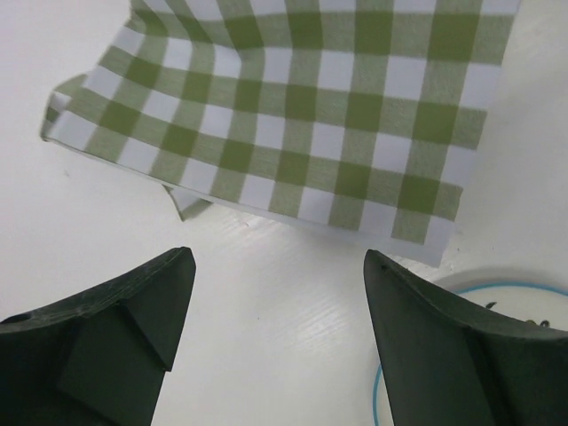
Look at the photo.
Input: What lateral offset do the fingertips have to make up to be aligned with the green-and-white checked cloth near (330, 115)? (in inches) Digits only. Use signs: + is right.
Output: +1.4
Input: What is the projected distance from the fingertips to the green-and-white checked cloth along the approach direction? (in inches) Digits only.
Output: 5.9
